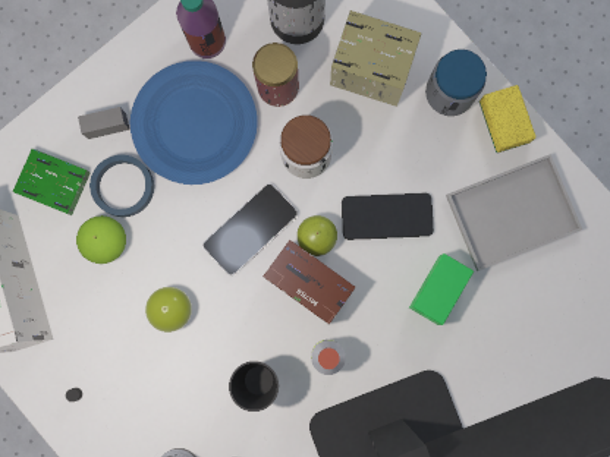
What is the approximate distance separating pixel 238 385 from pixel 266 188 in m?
0.307

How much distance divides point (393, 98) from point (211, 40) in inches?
11.46

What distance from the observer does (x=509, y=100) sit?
128.5 cm

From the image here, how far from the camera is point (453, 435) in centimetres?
112.3

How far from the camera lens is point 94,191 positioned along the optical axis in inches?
50.74

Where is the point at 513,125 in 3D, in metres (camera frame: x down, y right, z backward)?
(-0.160, 0.324, -1.280)

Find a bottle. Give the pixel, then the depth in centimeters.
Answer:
(201, 24), 120.1 centimeters

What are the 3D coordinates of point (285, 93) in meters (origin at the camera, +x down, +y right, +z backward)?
(-0.204, -0.029, -1.251)

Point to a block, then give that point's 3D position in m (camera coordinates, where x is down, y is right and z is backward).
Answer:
[442,289], at (0.091, 0.205, -1.236)

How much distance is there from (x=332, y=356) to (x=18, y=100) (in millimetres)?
1350

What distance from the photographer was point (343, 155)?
51.79 inches

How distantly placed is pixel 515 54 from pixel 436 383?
118.2 cm

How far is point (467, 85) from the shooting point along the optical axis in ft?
3.989

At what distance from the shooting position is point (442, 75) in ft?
3.996

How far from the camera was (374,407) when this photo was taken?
4.140ft

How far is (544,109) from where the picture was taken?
7.027ft
